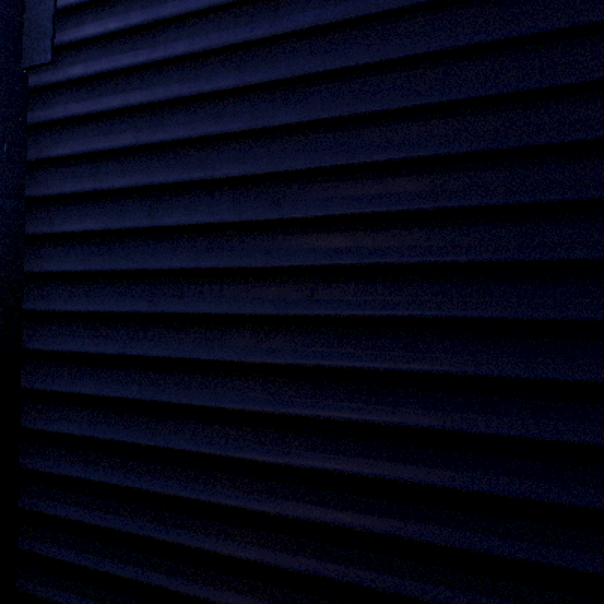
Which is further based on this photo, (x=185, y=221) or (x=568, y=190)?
(x=185, y=221)

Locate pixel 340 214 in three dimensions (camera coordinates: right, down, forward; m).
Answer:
(0.10, -0.24, 1.31)

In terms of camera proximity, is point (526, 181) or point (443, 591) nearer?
point (526, 181)

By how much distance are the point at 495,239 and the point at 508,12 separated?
559 mm

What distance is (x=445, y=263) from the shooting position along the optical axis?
1.25 metres

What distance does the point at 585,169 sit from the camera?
3.81 feet

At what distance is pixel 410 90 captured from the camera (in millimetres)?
1245

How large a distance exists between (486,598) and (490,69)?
1256mm

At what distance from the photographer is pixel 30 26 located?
154cm

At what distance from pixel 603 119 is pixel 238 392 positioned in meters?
1.13

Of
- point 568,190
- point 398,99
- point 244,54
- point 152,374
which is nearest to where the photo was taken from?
point 568,190

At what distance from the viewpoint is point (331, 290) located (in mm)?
1328

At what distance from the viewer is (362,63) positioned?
4.17ft

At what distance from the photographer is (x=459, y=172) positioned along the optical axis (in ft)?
4.03

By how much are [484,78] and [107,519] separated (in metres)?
1.68

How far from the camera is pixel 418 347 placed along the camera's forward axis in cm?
128

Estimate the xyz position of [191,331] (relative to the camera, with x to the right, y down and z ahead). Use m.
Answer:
(-0.34, 0.08, 1.45)

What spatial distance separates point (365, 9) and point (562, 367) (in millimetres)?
1024

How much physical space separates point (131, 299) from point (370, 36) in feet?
3.45

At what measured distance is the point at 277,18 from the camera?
1.33 meters

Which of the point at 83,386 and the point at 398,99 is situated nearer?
the point at 398,99

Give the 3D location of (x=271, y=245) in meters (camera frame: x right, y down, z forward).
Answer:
(-0.09, -0.17, 1.37)

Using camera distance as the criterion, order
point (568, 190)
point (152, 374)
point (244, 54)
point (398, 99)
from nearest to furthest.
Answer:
1. point (568, 190)
2. point (398, 99)
3. point (244, 54)
4. point (152, 374)
